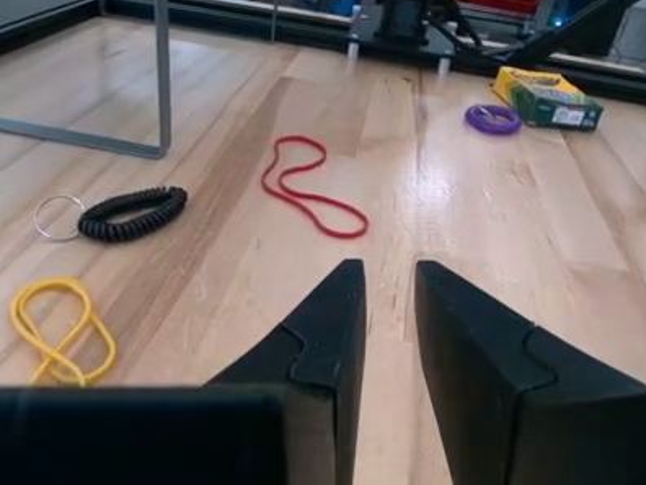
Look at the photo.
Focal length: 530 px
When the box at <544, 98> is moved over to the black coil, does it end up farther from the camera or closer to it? closer
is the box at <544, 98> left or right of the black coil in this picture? right
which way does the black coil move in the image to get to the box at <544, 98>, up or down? up
